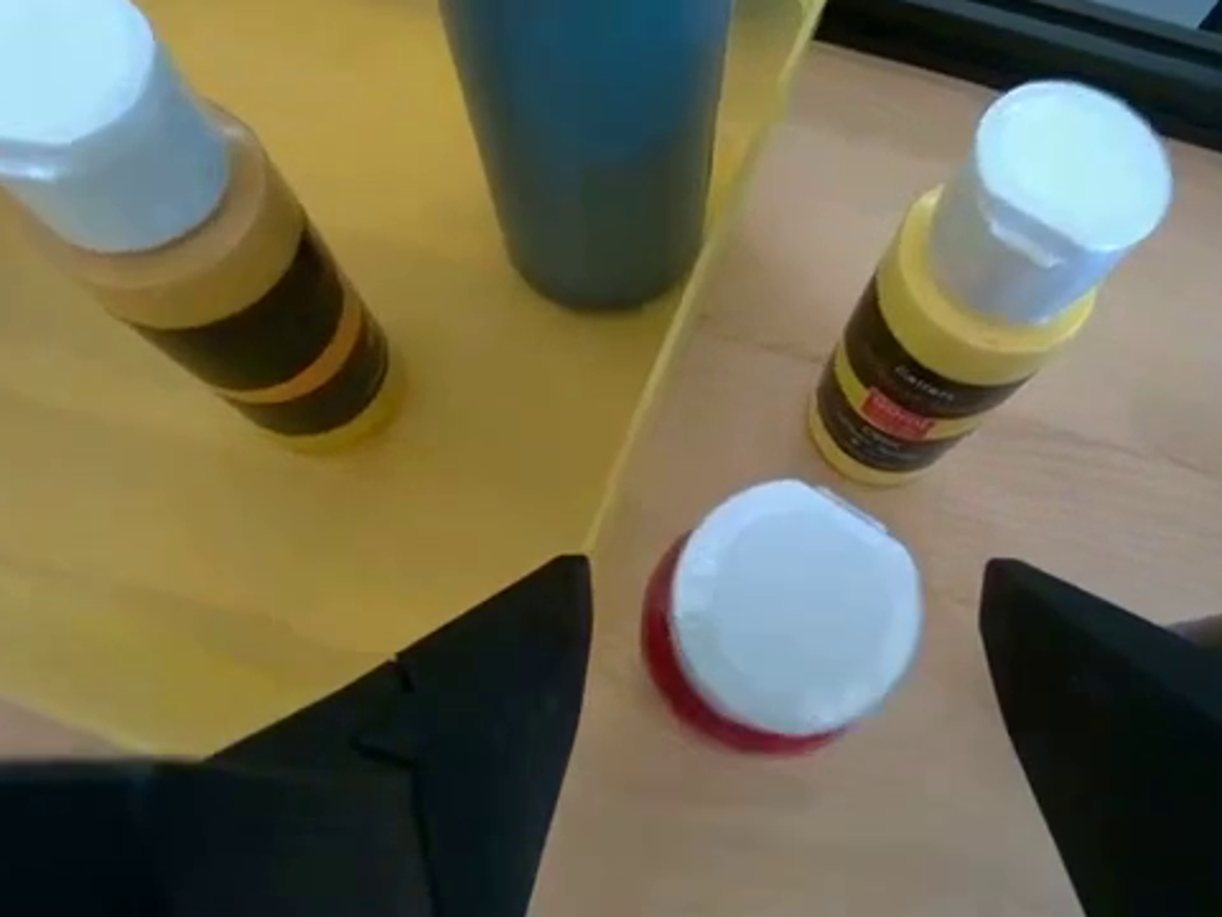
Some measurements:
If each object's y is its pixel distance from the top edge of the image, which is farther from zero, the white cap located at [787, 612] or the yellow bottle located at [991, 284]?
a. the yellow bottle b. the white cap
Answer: b. the white cap
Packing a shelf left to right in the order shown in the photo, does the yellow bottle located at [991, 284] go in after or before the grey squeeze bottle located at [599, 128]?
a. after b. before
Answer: a. after
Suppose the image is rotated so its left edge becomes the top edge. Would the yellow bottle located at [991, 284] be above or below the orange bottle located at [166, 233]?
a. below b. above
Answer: a. below
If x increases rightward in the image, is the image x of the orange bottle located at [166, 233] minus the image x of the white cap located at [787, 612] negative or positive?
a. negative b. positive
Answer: a. negative
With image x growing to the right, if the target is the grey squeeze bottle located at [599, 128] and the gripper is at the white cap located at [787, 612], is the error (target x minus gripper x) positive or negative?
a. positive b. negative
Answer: b. negative
